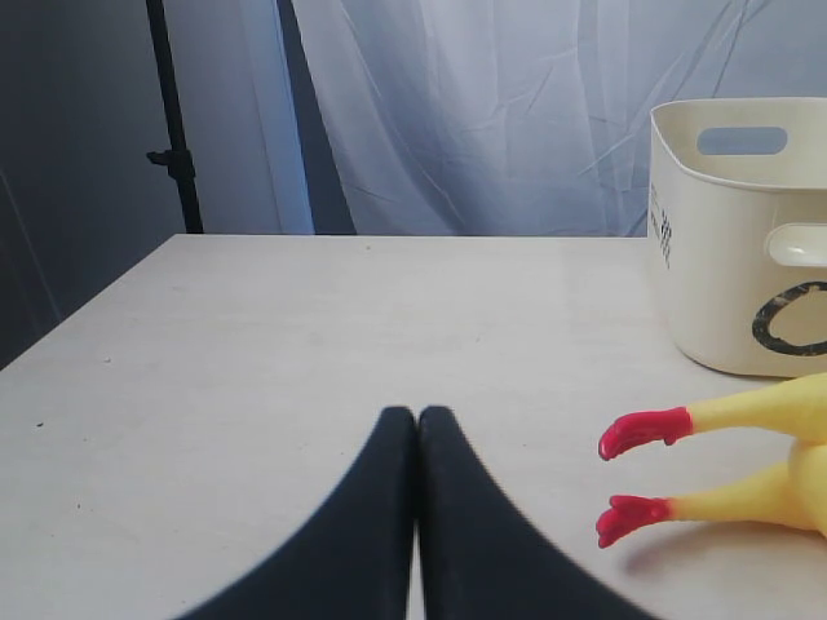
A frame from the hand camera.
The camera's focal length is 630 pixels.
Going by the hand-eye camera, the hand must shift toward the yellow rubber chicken down.
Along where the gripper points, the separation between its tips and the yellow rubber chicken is 16 centimeters.
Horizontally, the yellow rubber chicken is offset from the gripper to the right.
